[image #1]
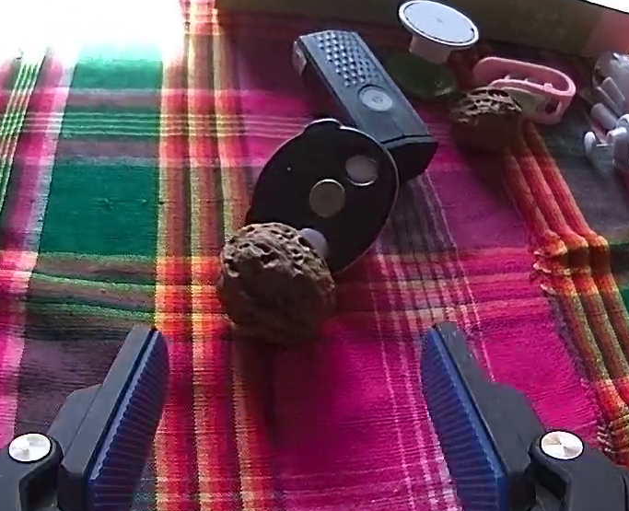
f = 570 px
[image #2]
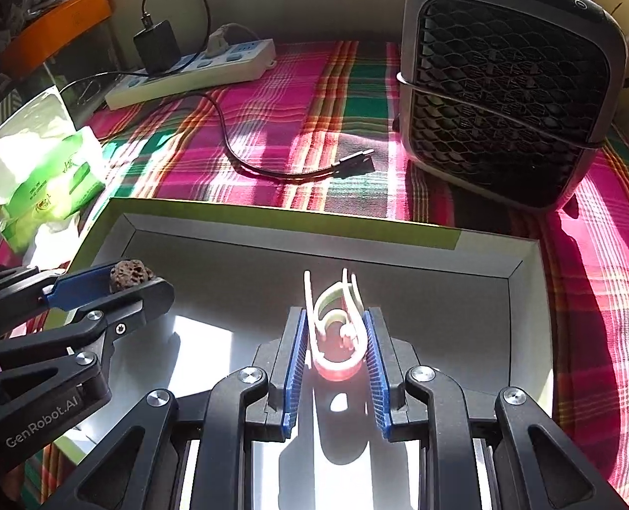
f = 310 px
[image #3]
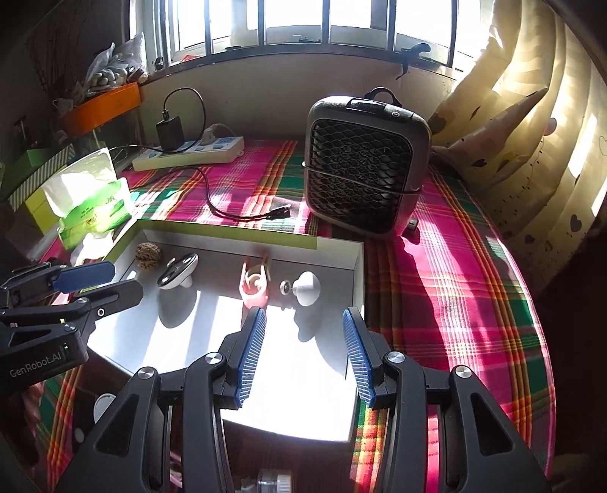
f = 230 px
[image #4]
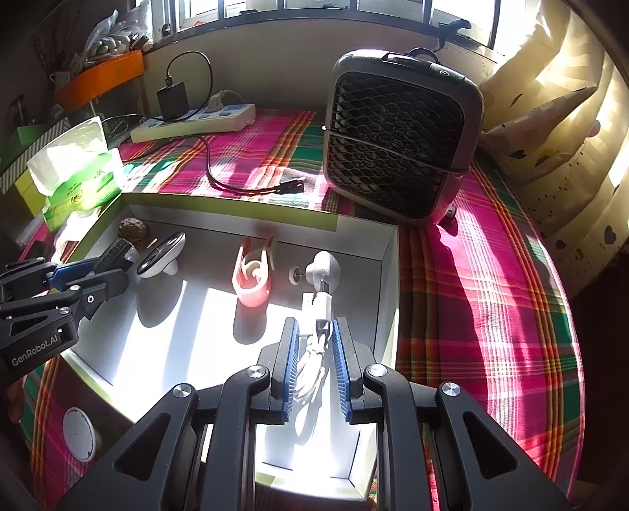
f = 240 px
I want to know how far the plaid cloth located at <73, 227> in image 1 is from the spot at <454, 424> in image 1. 125 mm
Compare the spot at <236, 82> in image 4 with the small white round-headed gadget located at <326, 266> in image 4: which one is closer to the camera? The small white round-headed gadget located at <326, 266> in image 4
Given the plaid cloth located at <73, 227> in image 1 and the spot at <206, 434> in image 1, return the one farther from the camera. The plaid cloth located at <73, 227> in image 1
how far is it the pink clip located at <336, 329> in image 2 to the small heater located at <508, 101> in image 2 128 mm
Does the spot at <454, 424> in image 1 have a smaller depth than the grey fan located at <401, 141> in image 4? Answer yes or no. Yes
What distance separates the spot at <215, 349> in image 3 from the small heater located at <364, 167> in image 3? 189 mm
